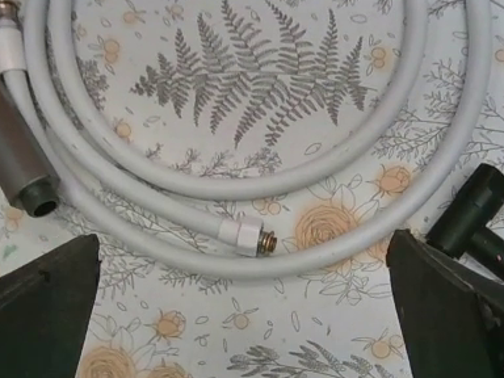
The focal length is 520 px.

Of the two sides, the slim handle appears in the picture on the left.
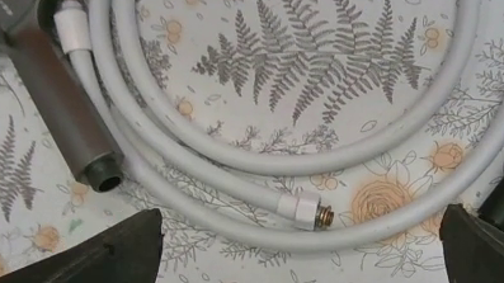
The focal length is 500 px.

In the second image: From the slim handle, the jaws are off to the right as seen in the photo.
